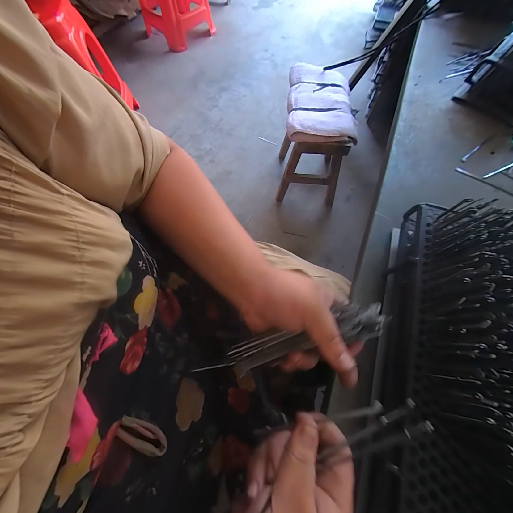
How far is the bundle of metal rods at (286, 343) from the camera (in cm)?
21.2
